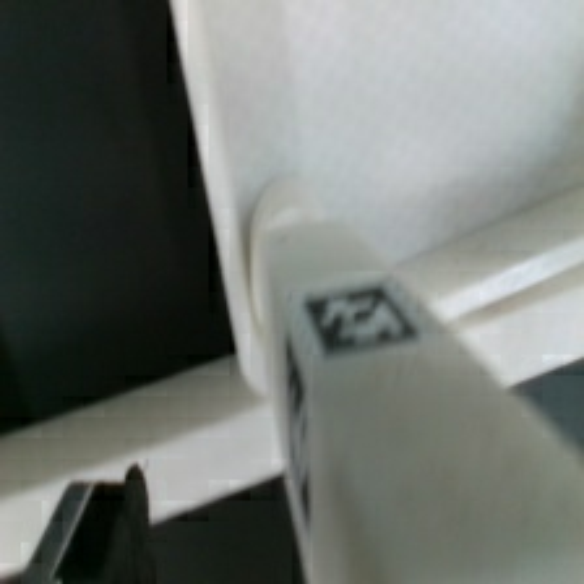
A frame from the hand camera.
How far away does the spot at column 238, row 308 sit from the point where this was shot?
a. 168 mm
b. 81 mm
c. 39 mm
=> a
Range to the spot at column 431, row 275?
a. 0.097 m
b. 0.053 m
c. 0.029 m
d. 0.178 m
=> d
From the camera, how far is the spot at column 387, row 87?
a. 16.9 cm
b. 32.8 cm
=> a
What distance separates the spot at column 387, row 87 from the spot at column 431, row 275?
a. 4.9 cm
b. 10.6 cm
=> a
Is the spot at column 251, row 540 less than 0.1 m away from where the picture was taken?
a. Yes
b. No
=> b
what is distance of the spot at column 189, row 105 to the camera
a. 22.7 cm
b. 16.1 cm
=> b
